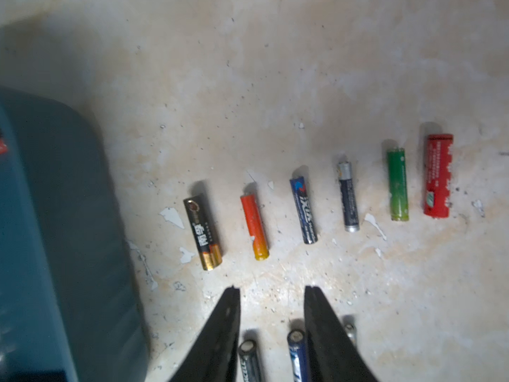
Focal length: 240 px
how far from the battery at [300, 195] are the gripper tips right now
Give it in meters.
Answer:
0.073
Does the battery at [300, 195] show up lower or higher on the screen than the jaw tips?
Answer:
higher
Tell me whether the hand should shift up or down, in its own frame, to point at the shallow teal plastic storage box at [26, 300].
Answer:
down
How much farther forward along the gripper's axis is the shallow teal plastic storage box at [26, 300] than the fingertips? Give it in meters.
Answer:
0.065
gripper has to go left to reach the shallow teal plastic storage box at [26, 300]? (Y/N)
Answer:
Y
